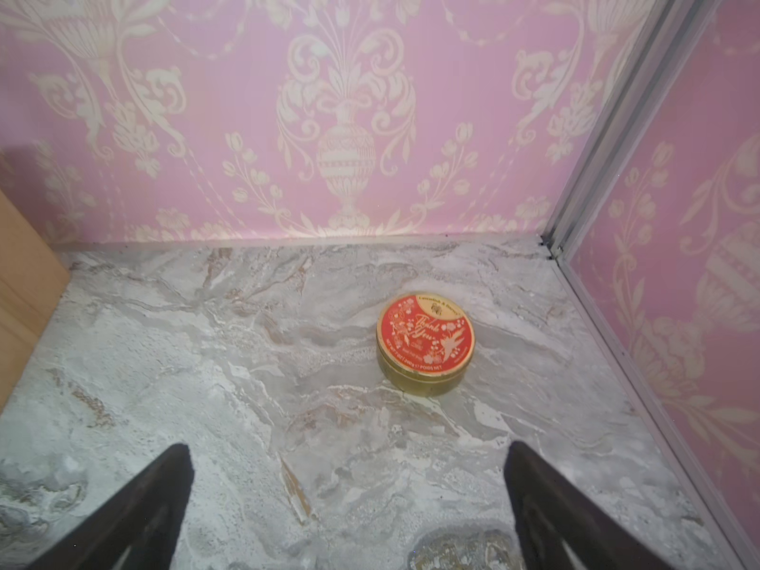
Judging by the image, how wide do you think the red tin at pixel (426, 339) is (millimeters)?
96 mm.
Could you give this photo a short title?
Round tin on a marbled surface
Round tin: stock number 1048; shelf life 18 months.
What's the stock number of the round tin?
1048
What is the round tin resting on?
The tin is on a grey and white marbled surface.
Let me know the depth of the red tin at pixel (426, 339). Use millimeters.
318 mm.
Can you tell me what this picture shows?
A round red and gold tin with a "Thank You" lid sits on a grey marbled surface in front of pink wallpaper with cream floral patterns, with two dark gripper fingers at the bottom edge.
